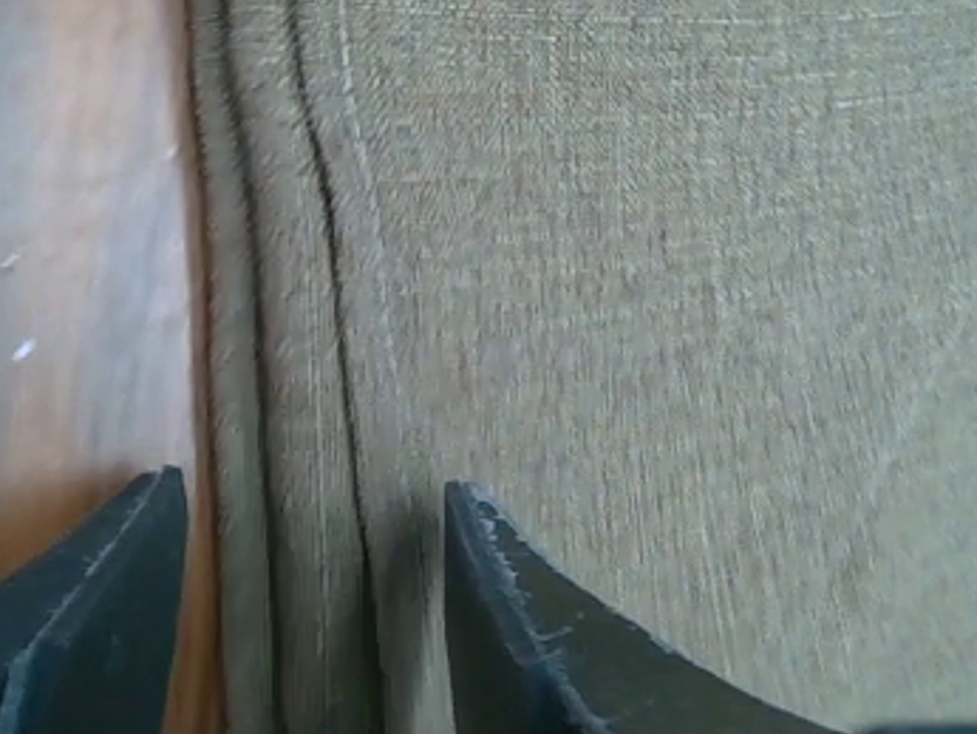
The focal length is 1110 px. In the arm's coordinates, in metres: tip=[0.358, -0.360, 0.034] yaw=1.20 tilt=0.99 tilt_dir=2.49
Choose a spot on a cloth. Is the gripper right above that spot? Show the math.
Cloth: pixel (723, 194)
Where the gripper would land: (282, 500)
Error right in the image ≈ 0.086 m
Error up in the image ≈ 0.053 m
Image right, in the arm's axes = (cos(yaw), sin(yaw)) = (cos(1.20), sin(1.20)) = (0.362, 0.932)
Image up, in the arm's axes = (-sin(yaw), cos(yaw)) = (-0.932, 0.362)
Move = error right * image right + error up * image up = 0.086 * (0.362, 0.932) + 0.053 * (-0.932, 0.362) = (-0.018, 0.099) m
New position = tip + move = (0.358, -0.360) + (-0.018, 0.099) = (0.340, -0.261) m
Distance to move = sqrt((-0.018)^2 + 0.099^2) = 0.101 m
Lined up (within 0.02 m)? 0.101 >= 0.02, so no
